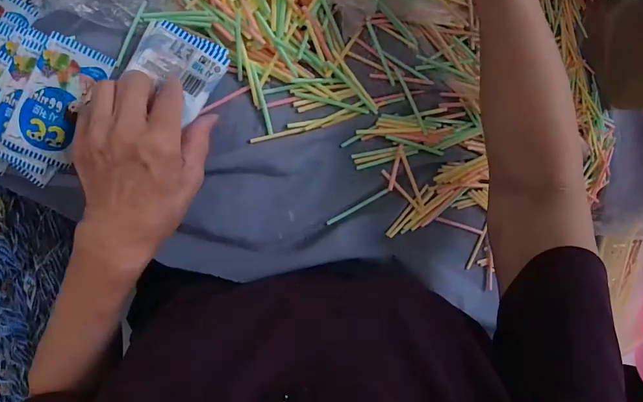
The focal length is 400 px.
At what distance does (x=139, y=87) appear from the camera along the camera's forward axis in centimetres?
25.1

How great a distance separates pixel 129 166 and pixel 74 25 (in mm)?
167

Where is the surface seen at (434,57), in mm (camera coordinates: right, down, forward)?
(113, -133, 357)

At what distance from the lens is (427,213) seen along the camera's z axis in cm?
37.7

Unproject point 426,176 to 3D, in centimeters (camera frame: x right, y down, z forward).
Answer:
(10.2, -2.2, 37.7)

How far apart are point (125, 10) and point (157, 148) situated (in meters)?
0.152

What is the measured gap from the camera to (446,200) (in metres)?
0.379

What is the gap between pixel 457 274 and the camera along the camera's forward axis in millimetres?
393

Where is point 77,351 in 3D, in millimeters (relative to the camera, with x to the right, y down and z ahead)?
(-179, 119, 247)

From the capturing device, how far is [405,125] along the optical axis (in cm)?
35.8

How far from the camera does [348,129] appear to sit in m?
0.346

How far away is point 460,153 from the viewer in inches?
14.62

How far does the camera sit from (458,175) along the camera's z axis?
0.375 m

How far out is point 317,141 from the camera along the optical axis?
13.50 inches
